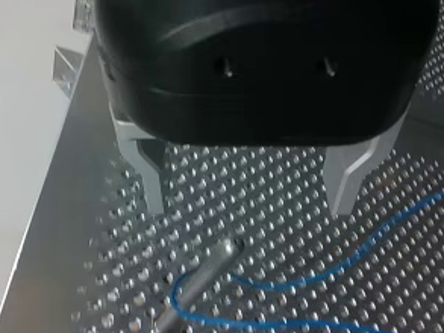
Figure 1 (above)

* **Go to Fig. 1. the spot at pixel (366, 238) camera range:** 46.2 centimeters.
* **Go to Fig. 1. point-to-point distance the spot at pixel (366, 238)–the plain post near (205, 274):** 26.2 centimeters.
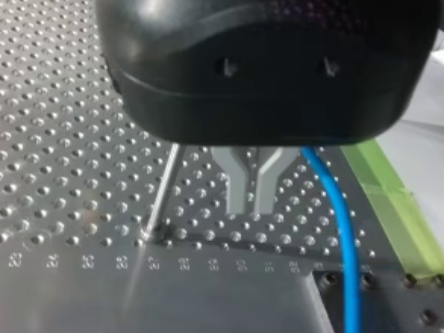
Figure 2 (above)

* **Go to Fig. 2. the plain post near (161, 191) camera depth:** 27.7 centimeters.
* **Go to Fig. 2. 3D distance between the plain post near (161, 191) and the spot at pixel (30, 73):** 19.2 centimeters.
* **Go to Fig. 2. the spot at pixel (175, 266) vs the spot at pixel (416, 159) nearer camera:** The spot at pixel (175, 266).
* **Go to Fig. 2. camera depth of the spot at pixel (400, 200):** 41.7 centimeters.
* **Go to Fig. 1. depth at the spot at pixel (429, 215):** 51.1 centimeters.
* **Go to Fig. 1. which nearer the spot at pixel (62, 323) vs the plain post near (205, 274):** The plain post near (205, 274).
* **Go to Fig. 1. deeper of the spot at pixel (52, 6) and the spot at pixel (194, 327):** The spot at pixel (52, 6).
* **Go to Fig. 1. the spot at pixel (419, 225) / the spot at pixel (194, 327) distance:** 28.2 centimeters.
